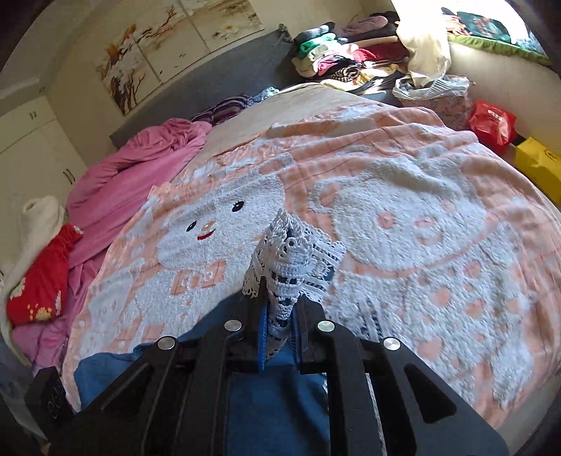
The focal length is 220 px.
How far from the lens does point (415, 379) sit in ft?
0.156

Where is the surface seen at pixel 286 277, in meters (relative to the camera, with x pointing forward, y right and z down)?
(0.095, 0.003, 0.021)

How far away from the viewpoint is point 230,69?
5.014 feet

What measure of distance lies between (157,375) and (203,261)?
0.282m

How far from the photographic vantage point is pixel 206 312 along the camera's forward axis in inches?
9.63

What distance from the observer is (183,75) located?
5.013 ft

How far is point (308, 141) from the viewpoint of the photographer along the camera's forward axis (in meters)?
0.484

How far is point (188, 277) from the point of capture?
12.16 inches

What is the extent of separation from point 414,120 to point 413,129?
0.062 meters

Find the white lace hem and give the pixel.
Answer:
(290, 259)

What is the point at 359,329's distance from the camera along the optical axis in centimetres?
15.9

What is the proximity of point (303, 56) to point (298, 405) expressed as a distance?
1926mm

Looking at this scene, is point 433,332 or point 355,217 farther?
point 355,217

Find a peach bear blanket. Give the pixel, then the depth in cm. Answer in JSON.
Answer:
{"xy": [403, 210], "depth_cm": 21.7}

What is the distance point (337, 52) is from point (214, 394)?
5.837 feet

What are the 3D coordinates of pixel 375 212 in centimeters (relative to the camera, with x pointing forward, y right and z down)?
(23.2, 11.3, -2.1)

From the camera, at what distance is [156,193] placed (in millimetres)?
740

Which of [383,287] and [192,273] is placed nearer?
[383,287]

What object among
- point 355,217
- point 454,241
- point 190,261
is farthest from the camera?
point 190,261
